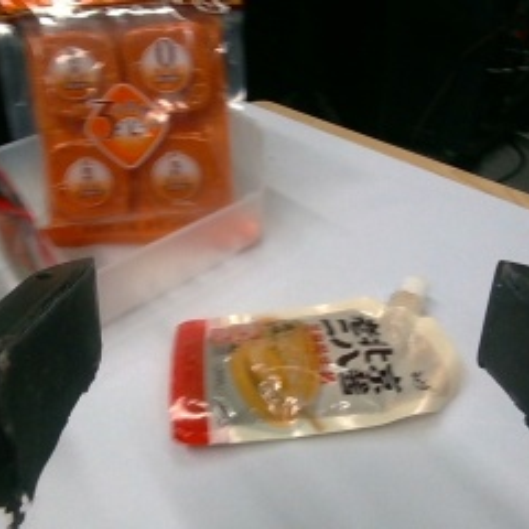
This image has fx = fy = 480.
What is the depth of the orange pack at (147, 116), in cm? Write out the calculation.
Physical span: about 14.3 cm
Opposite edges: (39, 123), (226, 111)
Span in pixels = sqrt((226 - 39)^2 + (123 - 111)^2) = 187 px
Distance = focal length * physical span / span in pixels = 480 * 14.3 / 187 = 36.7 cm
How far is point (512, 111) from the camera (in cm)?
168.5
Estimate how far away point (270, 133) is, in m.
0.551
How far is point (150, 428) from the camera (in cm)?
26.6
